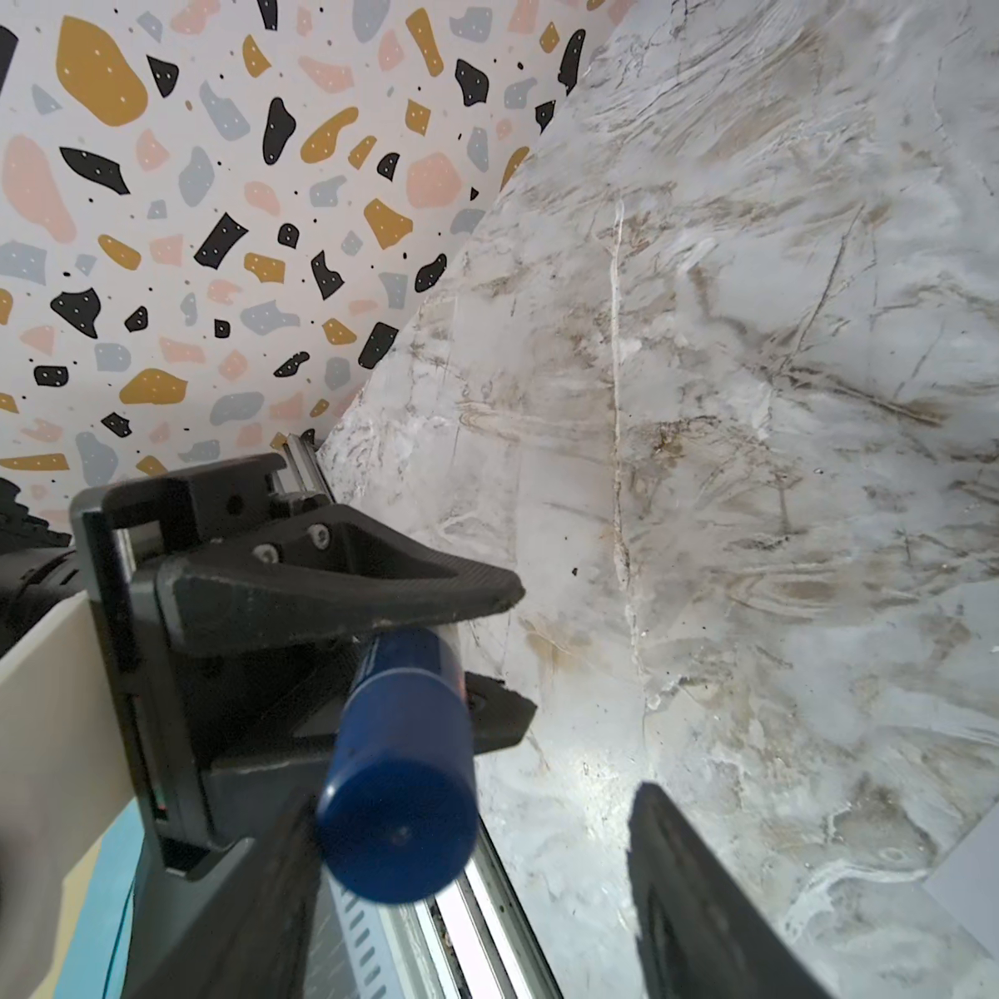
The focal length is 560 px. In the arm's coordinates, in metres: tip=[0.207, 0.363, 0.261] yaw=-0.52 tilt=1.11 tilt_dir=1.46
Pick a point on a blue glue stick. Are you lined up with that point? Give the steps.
Blue glue stick: at (403, 760)
Spot straight below the gripper: (469, 814)
Gap right in the picture ≈ 0.000 m
Gap up in the picture ≈ 0.007 m
Picture right, in the arm's axes = (cos(yaw), sin(yaw)) = (cos(-0.52), sin(-0.52)) = (0.868, -0.497)
Picture up, in the arm's axes = (-sin(yaw), cos(yaw)) = (0.497, 0.868)
Move = gap right × picture right + gap up × picture up = 0.000 × (0.868, -0.497) + 0.007 × (0.497, 0.868) = (0.003, 0.006) m
New position = tip + move = (0.207, 0.363) + (0.003, 0.006) = (0.210, 0.369) m
Distance to move = √(0.003² + 0.006²) = 0.007 m
Lined up (within 0.02 m)? 0.007 < 0.02, so yes
